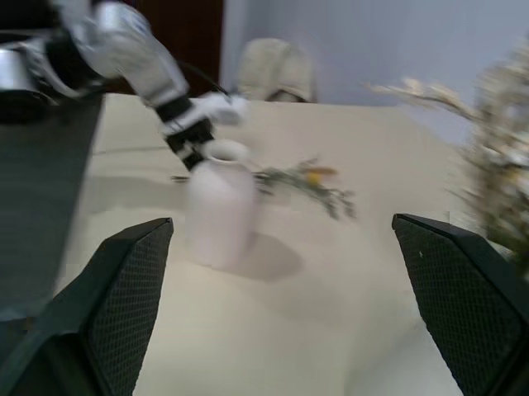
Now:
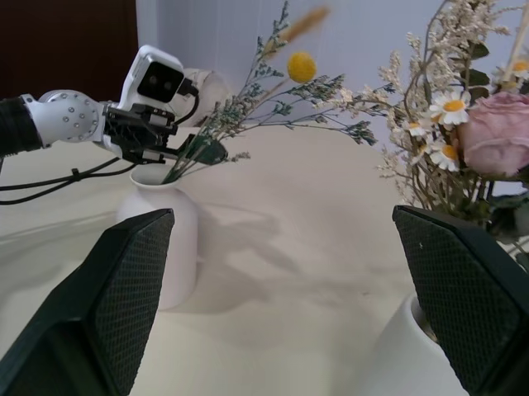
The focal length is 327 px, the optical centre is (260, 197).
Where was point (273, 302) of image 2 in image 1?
[314, 280]
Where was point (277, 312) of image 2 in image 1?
[316, 290]
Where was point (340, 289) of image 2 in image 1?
[382, 281]
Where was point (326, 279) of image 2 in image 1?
[370, 268]
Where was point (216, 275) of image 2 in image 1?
[265, 246]
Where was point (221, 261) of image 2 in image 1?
[273, 234]
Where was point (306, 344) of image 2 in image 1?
[338, 325]
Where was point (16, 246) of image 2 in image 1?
[102, 191]
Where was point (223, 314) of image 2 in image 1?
[266, 282]
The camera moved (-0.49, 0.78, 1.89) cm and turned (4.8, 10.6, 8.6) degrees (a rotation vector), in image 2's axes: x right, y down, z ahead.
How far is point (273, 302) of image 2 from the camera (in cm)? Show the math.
Same point in image 1: (314, 280)
Lens distortion: small
With the camera's turn undone = (314, 280) rotated by (-4.8, -10.6, -8.6) degrees = (268, 304)
Shift in x = 268 − 273 = -5 px, too small to triangulate
Estimated depth ≈ 37.0 cm
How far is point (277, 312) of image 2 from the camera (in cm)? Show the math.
Same point in image 1: (316, 290)
Lens distortion: small
With the camera's turn undone = (316, 290) rotated by (-4.8, -10.6, -8.6) degrees = (271, 313)
Shift in x = 271 − 277 = -6 px, too small to triangulate
Estimated depth ≈ 35.9 cm
